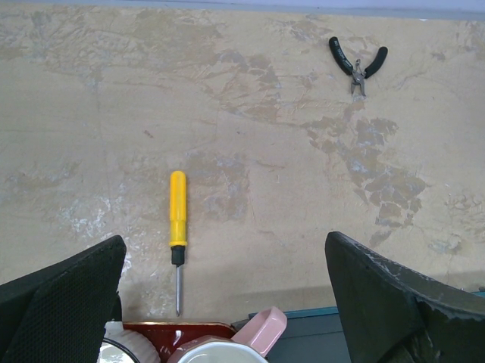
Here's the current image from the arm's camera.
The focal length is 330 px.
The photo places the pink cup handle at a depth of 235 millimeters.
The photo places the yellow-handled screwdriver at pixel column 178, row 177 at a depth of 349 millimeters.
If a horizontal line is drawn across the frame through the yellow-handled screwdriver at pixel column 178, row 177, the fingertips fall below it.
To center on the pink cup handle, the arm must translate right.
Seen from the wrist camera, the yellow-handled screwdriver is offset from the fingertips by 63 millimeters left.
